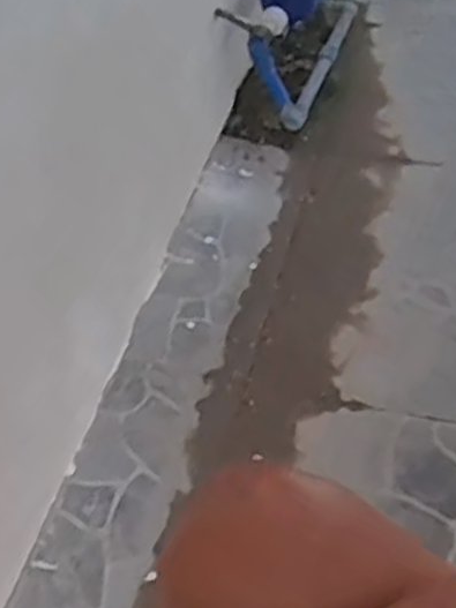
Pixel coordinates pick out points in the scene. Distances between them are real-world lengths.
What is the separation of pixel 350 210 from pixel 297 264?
13.2cm

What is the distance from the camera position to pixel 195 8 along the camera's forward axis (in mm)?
1094

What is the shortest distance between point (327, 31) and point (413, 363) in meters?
0.614

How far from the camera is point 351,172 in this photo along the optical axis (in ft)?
3.803

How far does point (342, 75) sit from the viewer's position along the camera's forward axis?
1236 millimetres

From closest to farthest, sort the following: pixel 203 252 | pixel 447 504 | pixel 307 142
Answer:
pixel 447 504
pixel 203 252
pixel 307 142

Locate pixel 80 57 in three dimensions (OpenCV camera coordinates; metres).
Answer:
(-0.205, -0.342, 1.169)

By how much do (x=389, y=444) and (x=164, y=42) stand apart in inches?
23.45

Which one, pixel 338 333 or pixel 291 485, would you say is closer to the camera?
pixel 291 485

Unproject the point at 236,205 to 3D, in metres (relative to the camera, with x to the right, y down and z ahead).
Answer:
(0.011, -0.128, 1.125)

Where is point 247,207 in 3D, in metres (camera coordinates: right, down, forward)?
(0.026, -0.127, 1.129)

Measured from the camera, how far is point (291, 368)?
972mm

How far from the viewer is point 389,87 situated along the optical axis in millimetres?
1232

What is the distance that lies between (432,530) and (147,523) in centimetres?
27.2

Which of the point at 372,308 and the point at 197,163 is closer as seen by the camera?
the point at 372,308

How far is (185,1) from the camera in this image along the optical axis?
1.092 m

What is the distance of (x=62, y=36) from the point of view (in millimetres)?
1174

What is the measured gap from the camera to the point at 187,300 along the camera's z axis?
3.378 ft

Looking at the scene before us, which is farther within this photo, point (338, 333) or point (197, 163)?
point (197, 163)

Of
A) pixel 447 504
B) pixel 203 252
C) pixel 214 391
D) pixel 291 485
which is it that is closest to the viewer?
pixel 291 485

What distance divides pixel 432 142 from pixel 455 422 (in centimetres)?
49.4

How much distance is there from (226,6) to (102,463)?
59.7 centimetres

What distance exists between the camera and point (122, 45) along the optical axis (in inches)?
45.10
